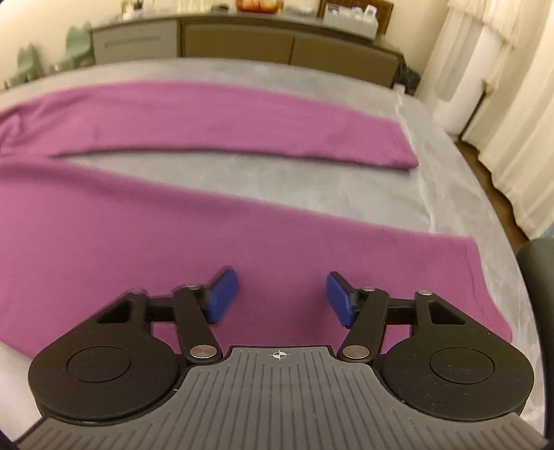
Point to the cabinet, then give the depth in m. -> (242,37), 1.01 meters
